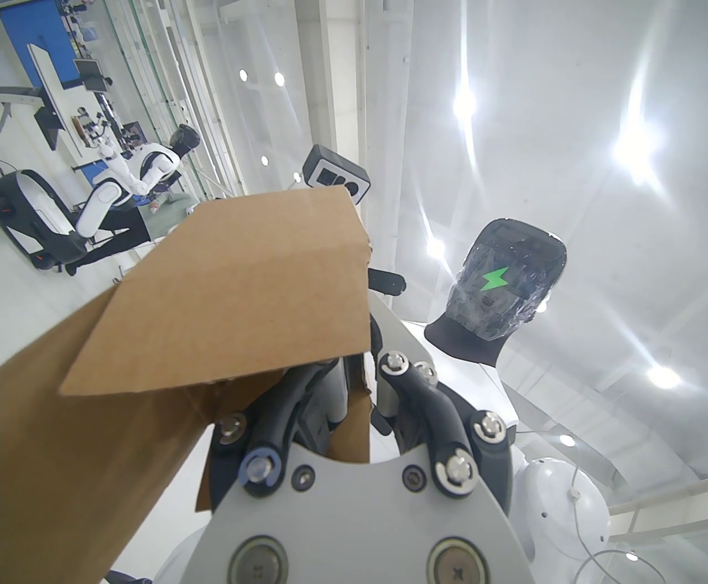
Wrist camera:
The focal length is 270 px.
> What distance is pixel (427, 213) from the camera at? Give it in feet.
about 17.2 ft
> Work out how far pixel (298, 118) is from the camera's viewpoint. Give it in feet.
about 17.2 ft
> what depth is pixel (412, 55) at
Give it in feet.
about 12.7 ft
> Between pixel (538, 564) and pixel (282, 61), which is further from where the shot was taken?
pixel (282, 61)
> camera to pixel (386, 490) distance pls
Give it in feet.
about 0.2 ft
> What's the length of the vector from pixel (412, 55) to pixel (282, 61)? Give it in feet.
about 7.8 ft
